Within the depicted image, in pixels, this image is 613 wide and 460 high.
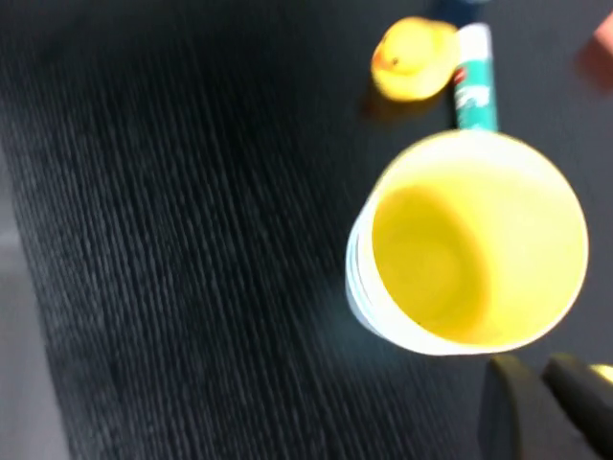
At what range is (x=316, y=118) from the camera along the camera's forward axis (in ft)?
1.18

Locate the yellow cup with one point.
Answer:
(474,253)

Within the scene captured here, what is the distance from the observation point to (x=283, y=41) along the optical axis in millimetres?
371

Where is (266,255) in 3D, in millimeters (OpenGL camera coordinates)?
(-19, -11, -335)

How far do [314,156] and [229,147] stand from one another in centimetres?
5.2

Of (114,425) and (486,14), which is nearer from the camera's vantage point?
(114,425)

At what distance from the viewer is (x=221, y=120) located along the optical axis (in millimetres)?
353

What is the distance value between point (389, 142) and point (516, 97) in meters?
0.09

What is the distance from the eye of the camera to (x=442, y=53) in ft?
1.17

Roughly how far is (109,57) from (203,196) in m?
0.11

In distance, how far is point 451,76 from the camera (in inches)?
14.56

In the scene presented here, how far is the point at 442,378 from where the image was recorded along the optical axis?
0.32m

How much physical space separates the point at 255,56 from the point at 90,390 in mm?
220

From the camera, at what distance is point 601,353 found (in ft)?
1.10

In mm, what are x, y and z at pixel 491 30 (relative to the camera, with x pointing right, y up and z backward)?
(129, 138, -390)

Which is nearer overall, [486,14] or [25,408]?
[25,408]

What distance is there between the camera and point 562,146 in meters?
0.37
